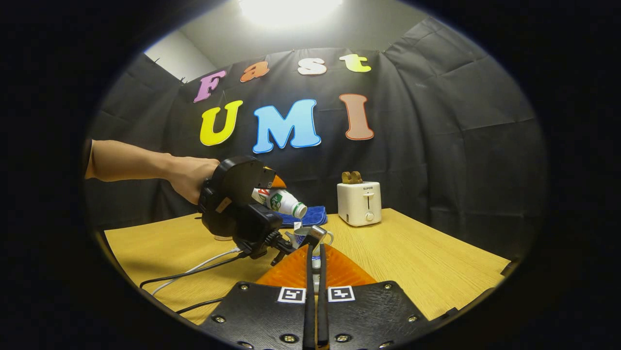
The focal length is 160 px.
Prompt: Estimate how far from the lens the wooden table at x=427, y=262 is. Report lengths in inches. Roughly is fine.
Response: 7

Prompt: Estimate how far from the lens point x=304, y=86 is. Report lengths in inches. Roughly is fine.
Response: 30

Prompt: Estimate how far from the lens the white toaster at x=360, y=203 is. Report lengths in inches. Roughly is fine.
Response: 19

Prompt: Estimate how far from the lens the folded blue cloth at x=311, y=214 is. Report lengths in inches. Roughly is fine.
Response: 24

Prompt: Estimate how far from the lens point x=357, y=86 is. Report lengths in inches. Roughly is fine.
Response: 29

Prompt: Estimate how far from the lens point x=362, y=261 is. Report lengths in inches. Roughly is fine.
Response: 10

